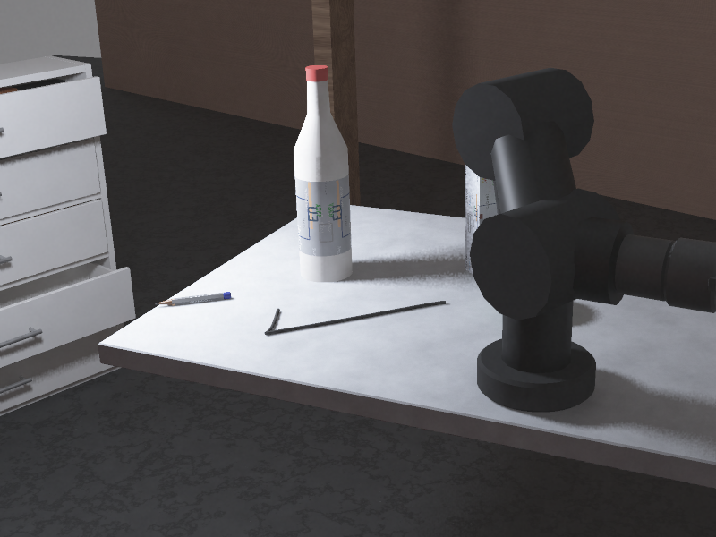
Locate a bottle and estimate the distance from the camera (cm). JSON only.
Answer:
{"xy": [322, 188], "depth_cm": 146.1}

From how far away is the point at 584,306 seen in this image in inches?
55.17

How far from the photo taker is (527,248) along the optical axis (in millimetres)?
941

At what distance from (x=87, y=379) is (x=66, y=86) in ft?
2.44

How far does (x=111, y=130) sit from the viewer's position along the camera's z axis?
511.6cm

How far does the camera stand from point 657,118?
11.965 feet

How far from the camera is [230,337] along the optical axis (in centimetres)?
134.7

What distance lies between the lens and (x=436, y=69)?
169.16 inches

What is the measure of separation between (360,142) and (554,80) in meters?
3.66

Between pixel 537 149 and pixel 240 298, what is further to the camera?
pixel 240 298

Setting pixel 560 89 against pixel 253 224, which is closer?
pixel 560 89

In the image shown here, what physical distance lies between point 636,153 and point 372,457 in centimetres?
195.2

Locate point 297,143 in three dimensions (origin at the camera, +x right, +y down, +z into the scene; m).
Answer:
(-0.084, -0.173, 1.466)

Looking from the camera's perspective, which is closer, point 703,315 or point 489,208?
point 703,315

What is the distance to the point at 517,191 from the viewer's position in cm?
100.8

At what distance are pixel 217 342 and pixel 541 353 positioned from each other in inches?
16.61

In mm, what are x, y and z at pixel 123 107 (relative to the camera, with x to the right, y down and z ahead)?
(-1241, -849, 5580)

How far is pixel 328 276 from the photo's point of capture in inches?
59.39
